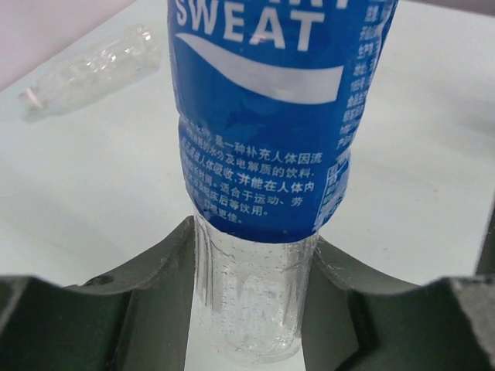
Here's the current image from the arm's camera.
**If the robot turned its wrist camera as little as possible so that the bottle at (x=124, y=58) ended up dead centre, would it turn right or left? Format: JSON**
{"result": "left"}

**In which direction, left or right, would the bottle at (x=124, y=58) travel across the frame if it were taken away from the middle? Format: JSON**
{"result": "left"}

